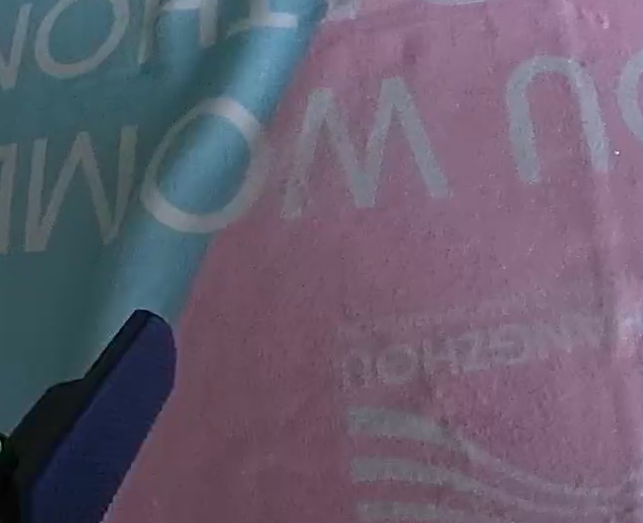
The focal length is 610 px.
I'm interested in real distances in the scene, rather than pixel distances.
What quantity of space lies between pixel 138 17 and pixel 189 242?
0.103m

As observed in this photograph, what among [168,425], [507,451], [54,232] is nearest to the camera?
[507,451]

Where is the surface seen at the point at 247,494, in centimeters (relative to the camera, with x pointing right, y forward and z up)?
(-2.6, 19.1, -7.8)

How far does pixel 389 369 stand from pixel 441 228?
0.049 meters

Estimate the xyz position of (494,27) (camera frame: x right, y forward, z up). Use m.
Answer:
(0.063, 0.205, 0.086)

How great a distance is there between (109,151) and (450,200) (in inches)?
5.12

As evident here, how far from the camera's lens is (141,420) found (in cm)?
10.6

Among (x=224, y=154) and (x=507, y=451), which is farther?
(x=224, y=154)

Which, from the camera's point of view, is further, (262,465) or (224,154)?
(224,154)

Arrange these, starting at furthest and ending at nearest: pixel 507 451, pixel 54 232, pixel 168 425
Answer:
pixel 54 232, pixel 168 425, pixel 507 451

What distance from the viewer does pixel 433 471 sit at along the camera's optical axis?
0.181m

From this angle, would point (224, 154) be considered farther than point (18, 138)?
No

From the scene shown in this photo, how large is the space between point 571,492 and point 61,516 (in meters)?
0.152

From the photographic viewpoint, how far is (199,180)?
0.211 meters

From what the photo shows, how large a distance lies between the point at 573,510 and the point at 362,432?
2.82 inches

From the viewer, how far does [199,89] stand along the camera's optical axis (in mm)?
219

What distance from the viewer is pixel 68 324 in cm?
21.3

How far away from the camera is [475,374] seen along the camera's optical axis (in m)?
0.185

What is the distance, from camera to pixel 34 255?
0.222 m

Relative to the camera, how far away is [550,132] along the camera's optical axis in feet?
0.636

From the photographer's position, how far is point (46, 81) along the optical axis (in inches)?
9.36

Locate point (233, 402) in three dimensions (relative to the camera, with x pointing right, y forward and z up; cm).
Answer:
(-3.0, 19.7, -4.7)

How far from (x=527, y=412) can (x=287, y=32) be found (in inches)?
6.29
